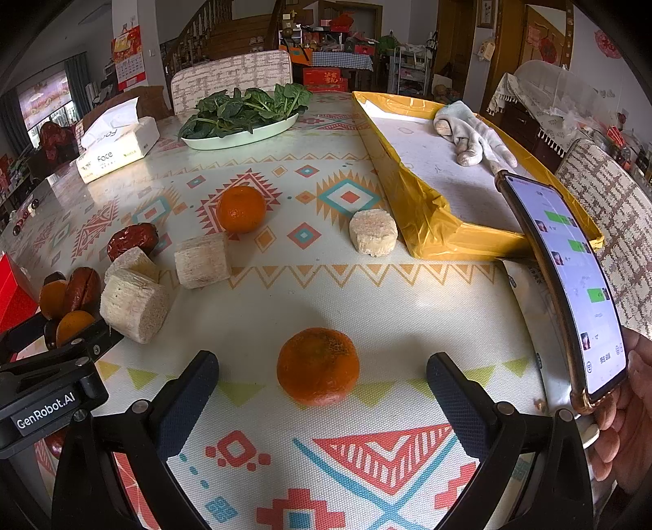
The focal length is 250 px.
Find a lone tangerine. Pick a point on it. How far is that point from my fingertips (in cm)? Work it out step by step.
Where the fingertips would meet: pixel (324, 350), depth ~ 12.9 cm
Lone tangerine: pixel (318, 366), depth ~ 8.6 cm
Forward = object depth - fingertip depth = 8.6 - 12.9 = -4.3 cm
Right of the fingertips ~ -0.2 cm
Down from the fingertips ~ -0.6 cm
Total distance = sqrt(forward**2 + right**2 + down**2) = sqrt((-4.3)**2 + (-0.2)**2 + (-0.6)**2) = 4.3 cm
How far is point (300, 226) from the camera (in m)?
0.171
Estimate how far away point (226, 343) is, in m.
0.120
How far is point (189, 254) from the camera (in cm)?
12.1
